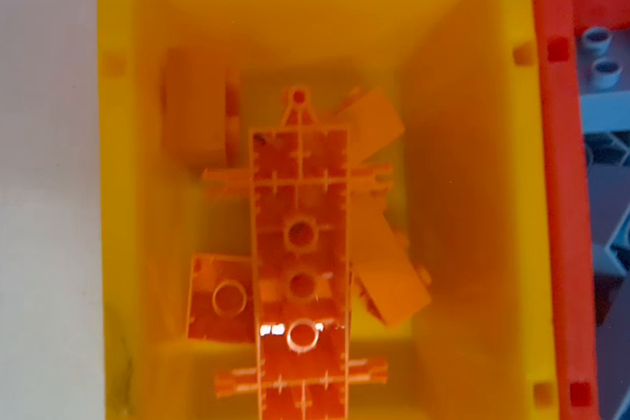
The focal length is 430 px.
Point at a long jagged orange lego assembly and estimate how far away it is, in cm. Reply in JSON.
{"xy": [272, 300], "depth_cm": 14.3}
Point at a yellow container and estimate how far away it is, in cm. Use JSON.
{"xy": [400, 11], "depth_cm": 14.5}
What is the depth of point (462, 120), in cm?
14.3
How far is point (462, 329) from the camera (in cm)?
15.0
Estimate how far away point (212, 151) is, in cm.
14.5
